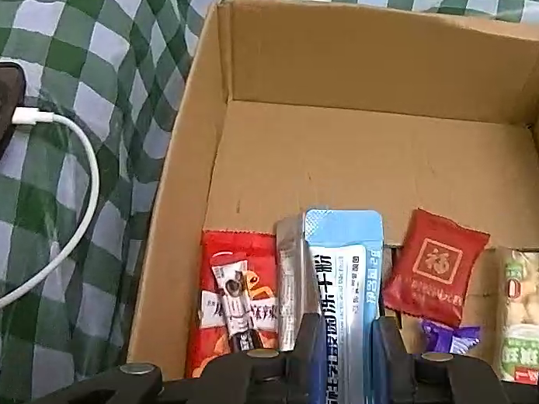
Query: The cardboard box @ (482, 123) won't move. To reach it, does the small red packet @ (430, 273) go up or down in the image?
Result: up
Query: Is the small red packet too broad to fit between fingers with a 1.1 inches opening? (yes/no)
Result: yes
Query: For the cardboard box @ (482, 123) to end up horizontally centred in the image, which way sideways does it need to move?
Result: left
